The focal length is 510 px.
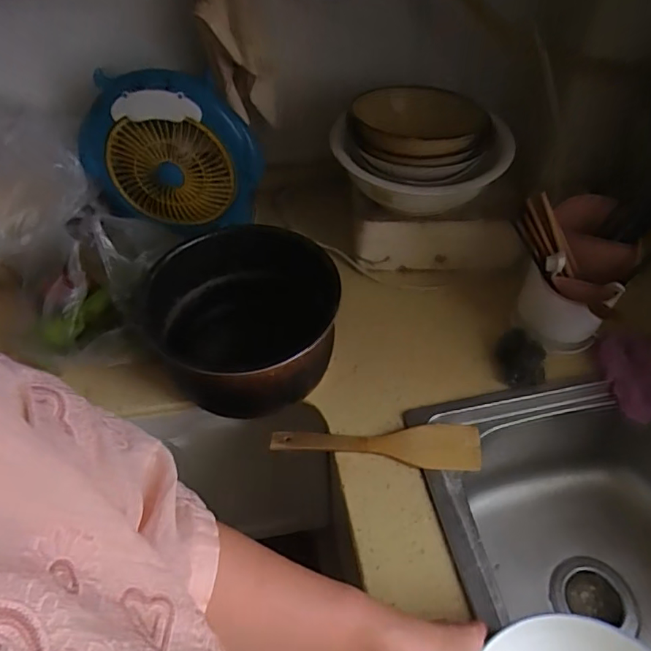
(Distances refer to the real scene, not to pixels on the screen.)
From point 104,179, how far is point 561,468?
78.4 cm

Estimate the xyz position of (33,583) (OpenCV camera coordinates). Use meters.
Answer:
(-0.108, 0.095, 0.194)

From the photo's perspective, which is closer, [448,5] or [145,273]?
[145,273]

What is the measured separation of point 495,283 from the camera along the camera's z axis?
0.766 metres

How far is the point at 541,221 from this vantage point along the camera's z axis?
55.2cm

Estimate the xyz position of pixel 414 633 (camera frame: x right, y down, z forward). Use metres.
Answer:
(0.063, 0.216, 0.364)

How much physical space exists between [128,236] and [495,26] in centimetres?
67.0

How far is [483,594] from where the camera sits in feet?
1.712

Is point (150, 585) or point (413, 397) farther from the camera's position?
point (413, 397)

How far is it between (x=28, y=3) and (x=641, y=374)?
0.970 meters

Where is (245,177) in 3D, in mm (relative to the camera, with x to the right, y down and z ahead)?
(-117, -217, 751)

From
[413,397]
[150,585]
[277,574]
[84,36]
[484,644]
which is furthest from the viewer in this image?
[84,36]

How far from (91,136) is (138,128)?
7.2 cm

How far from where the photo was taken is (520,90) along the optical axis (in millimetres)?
1005

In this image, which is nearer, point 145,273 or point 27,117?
point 145,273

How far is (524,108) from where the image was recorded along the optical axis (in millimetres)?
1051

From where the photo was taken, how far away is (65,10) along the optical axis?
713 millimetres

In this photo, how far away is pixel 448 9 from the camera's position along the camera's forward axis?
718 millimetres

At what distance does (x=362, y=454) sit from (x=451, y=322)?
24.4cm

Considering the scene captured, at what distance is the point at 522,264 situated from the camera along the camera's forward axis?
756mm

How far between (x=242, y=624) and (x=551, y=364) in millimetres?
505

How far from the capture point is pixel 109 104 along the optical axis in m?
0.672

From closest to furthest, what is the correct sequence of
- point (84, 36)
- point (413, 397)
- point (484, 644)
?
point (484, 644) → point (413, 397) → point (84, 36)
